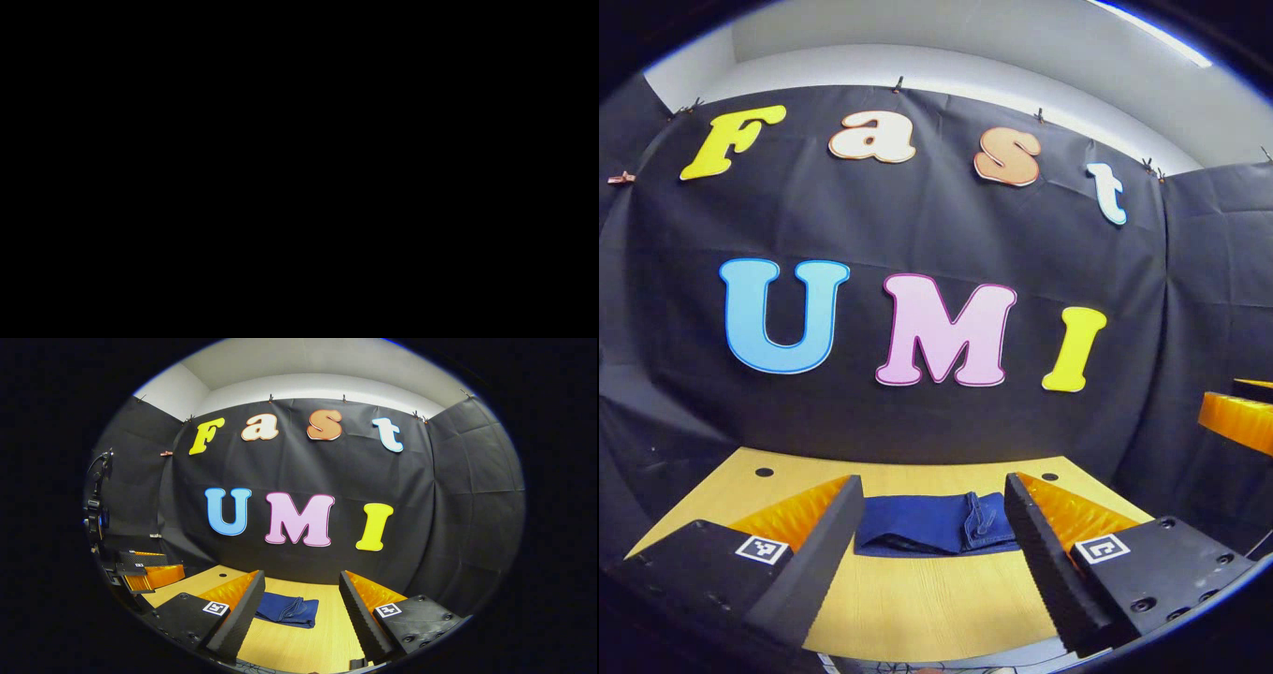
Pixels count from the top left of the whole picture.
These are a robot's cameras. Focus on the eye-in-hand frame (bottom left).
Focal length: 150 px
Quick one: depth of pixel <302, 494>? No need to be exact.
78 centimeters from the camera.
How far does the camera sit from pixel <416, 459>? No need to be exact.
The depth is 70 centimeters.
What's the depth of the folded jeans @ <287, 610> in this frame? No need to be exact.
Looks like 51 centimeters.
